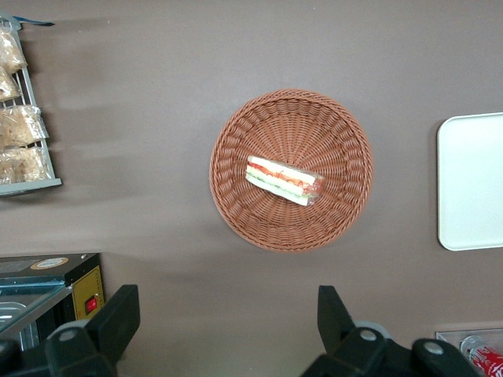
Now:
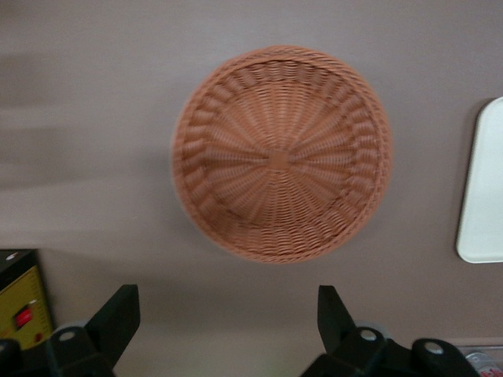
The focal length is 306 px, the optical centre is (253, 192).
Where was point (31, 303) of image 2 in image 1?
[96, 295]
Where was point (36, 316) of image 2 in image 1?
[99, 305]
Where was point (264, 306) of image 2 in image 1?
[283, 297]
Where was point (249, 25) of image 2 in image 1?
[262, 77]
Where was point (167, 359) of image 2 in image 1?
[202, 350]
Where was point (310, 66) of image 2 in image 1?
[306, 102]
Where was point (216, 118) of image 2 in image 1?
[241, 143]
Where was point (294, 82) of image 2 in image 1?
[296, 114]
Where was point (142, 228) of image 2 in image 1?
[184, 231]
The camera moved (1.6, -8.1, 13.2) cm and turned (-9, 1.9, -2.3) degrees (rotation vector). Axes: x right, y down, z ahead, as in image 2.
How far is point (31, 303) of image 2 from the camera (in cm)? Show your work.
In image 1: (96, 295)
Lens distortion: small
With the camera's turn undone = (96, 295) rotated by (9, -1.9, 2.3) degrees = (86, 239)
Parallax in y = 239 - 303 = -64 px
Pixels from centre = 239 - 192 = 47 px
Depth = (focal length * move down - pixels from centre * move ahead) / parallax = (306 * (-8.1) - 47 * 13.2) / (-64) = (-2478.6 - 620.4) / (-64) = -3099 / (-64) = 48.4 cm
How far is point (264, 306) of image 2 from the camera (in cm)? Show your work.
In image 1: (283, 297)
Lens distortion: small
With the camera's turn undone = (283, 297) rotated by (9, -1.9, 2.3) degrees = (269, 246)
Parallax in y = 246 - 306 = -60 px
Pixels from centre = 246 - 192 = 54 px
Depth = (focal length * move down - pixels from centre * move ahead) / parallax = (306 * (-8.1) - 54 * 13.2) / (-60) = (-2478.6 - 712.8) / (-60) = -3191.4 / (-60) = 53.2 cm
